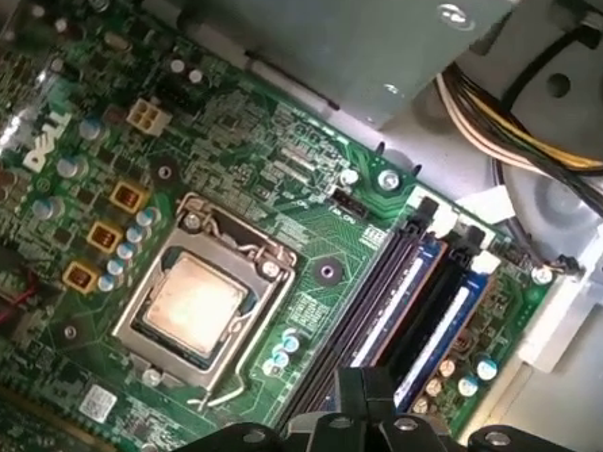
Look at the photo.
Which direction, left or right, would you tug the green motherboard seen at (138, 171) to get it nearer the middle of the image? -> right
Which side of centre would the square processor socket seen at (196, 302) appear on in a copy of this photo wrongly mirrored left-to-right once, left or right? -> right
